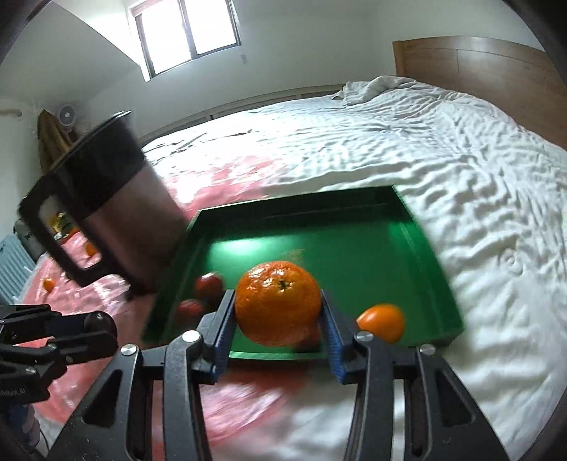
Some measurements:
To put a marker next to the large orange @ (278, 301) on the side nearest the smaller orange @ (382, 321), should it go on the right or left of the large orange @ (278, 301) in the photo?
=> Right
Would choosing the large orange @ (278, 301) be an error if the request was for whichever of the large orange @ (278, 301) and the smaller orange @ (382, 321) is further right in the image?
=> Yes
